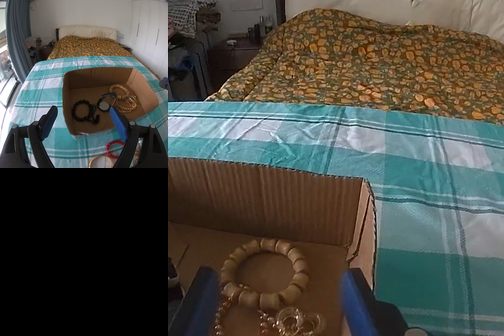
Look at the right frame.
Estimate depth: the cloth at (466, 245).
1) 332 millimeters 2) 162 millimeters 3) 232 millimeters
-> 1
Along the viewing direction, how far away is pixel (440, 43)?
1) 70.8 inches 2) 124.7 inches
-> 1
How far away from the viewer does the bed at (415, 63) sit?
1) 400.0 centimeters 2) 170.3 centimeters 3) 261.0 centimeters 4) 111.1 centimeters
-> 2
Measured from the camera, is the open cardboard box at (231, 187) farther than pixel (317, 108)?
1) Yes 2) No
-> 2
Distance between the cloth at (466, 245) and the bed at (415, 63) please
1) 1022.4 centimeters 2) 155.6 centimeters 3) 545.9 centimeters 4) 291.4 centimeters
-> 2
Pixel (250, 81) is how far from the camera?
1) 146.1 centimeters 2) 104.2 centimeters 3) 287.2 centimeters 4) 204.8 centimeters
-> 1
